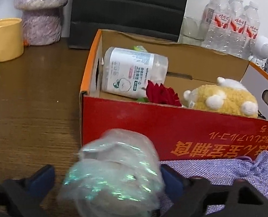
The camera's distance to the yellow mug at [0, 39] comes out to 309 millimetres.
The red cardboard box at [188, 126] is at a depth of 171 millimetres.
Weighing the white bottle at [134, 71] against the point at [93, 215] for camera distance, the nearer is the point at [93, 215].
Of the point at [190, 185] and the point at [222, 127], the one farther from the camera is the point at [222, 127].
